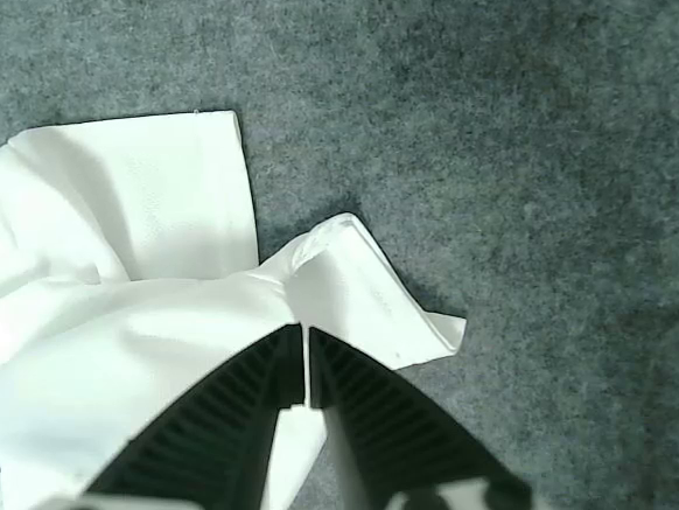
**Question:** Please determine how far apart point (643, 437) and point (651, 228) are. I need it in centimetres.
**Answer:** approx 9 cm

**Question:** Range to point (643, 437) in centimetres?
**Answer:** I'd estimate 24 cm.

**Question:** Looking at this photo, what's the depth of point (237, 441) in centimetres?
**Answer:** Roughly 9 cm from the viewpoint.

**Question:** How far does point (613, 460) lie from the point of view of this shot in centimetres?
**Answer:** I'd say 24 cm.

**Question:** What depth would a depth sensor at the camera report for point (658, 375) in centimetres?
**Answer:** I'd say 23 cm.

